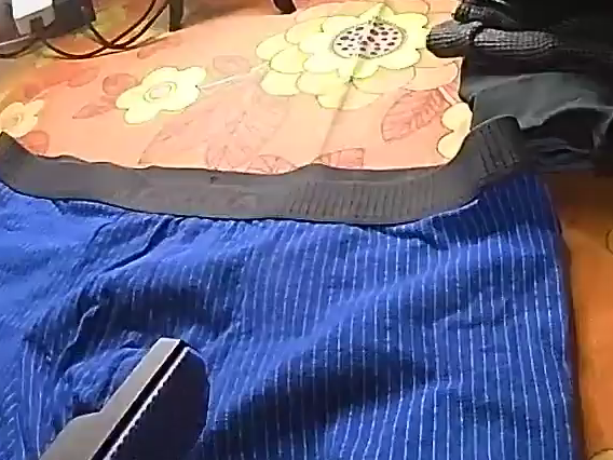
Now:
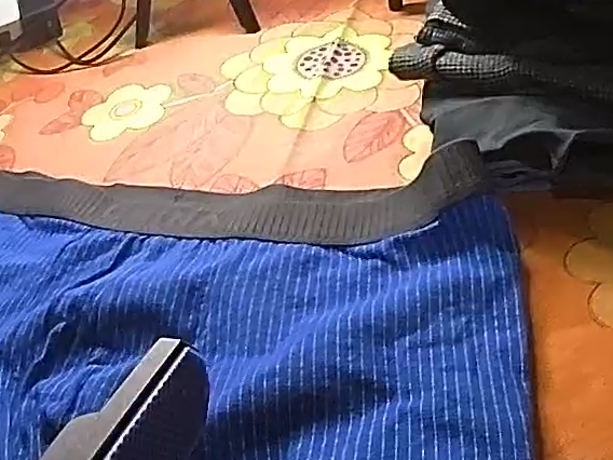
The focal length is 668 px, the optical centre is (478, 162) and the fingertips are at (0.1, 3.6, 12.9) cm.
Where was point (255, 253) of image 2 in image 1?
[291, 234]
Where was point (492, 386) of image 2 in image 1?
[533, 367]
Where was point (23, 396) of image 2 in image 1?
[56, 380]
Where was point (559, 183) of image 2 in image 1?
[601, 161]
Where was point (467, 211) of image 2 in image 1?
[508, 190]
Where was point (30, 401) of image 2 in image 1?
[63, 384]
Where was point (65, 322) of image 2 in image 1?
[98, 305]
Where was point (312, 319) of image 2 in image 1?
[349, 300]
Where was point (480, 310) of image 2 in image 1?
[521, 290]
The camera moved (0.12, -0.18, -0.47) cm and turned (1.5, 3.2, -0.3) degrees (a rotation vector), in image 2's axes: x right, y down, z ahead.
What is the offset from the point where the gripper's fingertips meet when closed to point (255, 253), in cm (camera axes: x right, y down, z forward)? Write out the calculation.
In image 1: (291, 234)
Lens distortion: small
Without the rotation = (291, 234) rotated by (-1.5, -3.2, 0.3) degrees = (249, 252)
Disparity in x = 249 - 255 = -6 px, too small to triangulate
Estimated depth ≈ 30.2 cm
Right of the camera ≈ -10.6 cm
Down from the camera ≈ 4.3 cm
Offset = (right, down, depth) - fingertips = (-10.6, 4.3, 30.2) - (0.1, 3.6, 12.9) = (-10.7, 0.7, 17.3) cm
If I closed now, would that point be between the fingertips? no
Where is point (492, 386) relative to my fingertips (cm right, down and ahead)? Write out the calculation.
In image 1: (533, 367)
Lens distortion: small
Without the rotation = (533, 367) rotated by (-1.5, -3.2, 0.3) degrees = (495, 386)
Disparity in x = 495 - 492 = 3 px, too small to triangulate
Estimated depth ≈ 24.2 cm
Right of the camera ≈ 0.5 cm
Down from the camera ≈ 8.4 cm
Offset = (right, down, depth) - fingertips = (0.5, 8.4, 24.2) - (0.1, 3.6, 12.9) = (0.4, 4.8, 11.3) cm
If I closed now, would that point be between the fingertips? no
